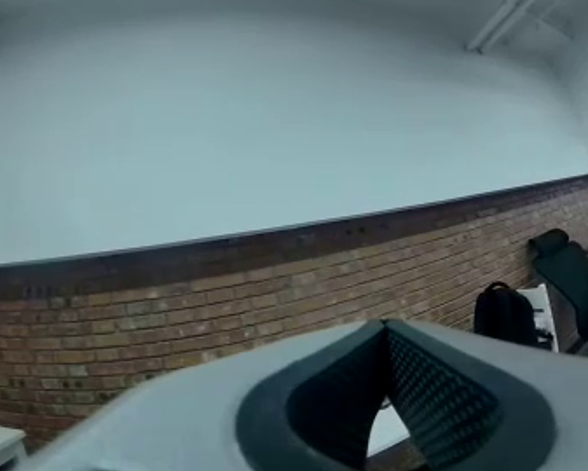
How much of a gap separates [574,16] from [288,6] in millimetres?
3393

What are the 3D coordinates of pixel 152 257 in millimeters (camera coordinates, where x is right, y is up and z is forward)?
(-627, -105, 1180)

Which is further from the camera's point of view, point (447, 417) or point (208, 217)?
point (208, 217)

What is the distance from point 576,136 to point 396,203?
2.555m

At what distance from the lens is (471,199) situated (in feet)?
4.608

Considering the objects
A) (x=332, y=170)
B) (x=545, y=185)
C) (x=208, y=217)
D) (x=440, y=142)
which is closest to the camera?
(x=208, y=217)

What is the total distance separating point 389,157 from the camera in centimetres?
124.9

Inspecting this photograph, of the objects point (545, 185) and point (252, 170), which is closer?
point (252, 170)

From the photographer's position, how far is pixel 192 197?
3.632 feet

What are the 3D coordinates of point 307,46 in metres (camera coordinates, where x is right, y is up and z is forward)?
(0.024, 1.110, 1.337)

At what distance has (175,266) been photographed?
3.884 feet

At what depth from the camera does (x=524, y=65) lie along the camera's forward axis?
168.5cm

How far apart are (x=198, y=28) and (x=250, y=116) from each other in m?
0.705

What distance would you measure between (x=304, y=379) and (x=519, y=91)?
9.190ft

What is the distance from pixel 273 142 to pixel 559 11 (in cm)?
348.1

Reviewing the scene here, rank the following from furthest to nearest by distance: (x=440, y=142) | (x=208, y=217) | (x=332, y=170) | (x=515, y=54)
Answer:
(x=515, y=54), (x=440, y=142), (x=332, y=170), (x=208, y=217)

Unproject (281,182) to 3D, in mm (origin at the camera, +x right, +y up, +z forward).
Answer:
(-58, 231, 1162)

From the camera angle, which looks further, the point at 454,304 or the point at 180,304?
the point at 454,304

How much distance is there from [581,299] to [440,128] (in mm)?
1475

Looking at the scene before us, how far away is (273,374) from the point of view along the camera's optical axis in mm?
80

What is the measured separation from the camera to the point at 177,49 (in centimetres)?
123.2

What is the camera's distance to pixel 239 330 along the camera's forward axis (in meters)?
1.156

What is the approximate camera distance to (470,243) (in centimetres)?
134.1
